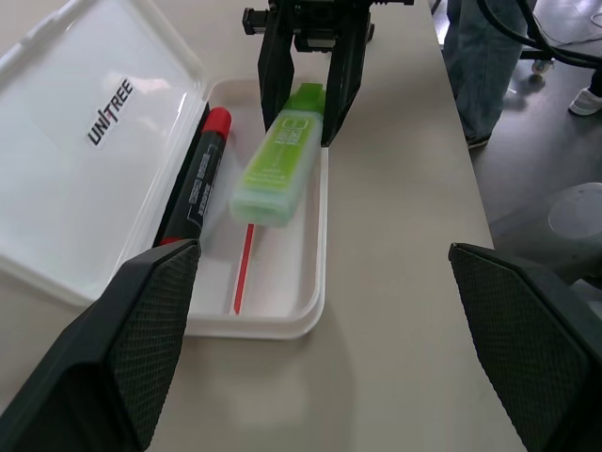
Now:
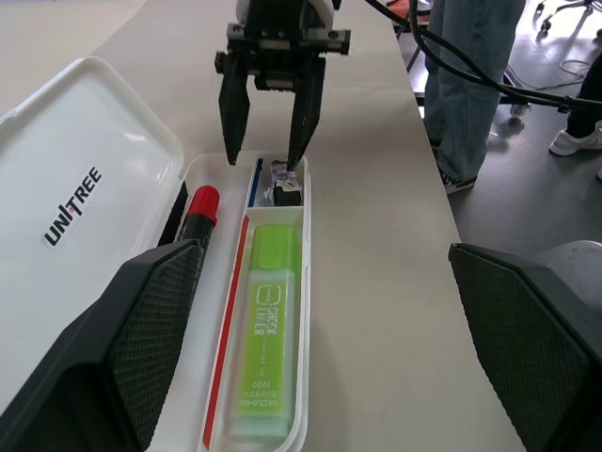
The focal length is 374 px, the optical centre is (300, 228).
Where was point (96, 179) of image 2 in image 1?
[128, 91]
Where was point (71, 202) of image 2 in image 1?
[108, 109]
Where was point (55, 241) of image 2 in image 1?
[96, 141]
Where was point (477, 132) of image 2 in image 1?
[494, 87]
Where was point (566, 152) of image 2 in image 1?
[586, 111]
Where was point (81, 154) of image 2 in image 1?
[114, 66]
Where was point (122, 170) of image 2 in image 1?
[151, 86]
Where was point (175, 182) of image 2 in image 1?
[199, 102]
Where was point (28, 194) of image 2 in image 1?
[71, 96]
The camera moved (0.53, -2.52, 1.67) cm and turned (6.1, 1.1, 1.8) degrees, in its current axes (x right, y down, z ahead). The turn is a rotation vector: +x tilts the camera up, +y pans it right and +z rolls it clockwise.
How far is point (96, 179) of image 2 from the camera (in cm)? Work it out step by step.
Same point in image 1: (128, 91)
Lens distortion: small
Without the rotation = (128, 91) rotated by (-6.1, -1.1, -1.8) degrees = (121, 139)
Shift in y = 139 - 179 = -40 px
Pixels from centre = 139 - 228 = -89 px
Depth = (focal length * move down - pixels from centre * move ahead) / shift = (374 * (-2.52) - (-89) * 1.67) / (-40) = (-942.48 - (-148.63)) / (-40) = -793.85 / (-40) = 19.8 cm
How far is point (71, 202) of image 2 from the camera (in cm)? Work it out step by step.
Same point in image 1: (108, 109)
Lens distortion: small
Without the rotation = (108, 109) rotated by (-6.1, -1.1, -1.8) degrees = (101, 157)
Shift in y = 157 - 202 = -45 px
Pixels from centre = 157 - 228 = -71 px
Depth = (focal length * move down - pixels from centre * move ahead) / shift = (374 * (-2.52) - (-71) * 1.67) / (-45) = (-942.48 - (-118.57)) / (-45) = -823.91 / (-45) = 18.3 cm
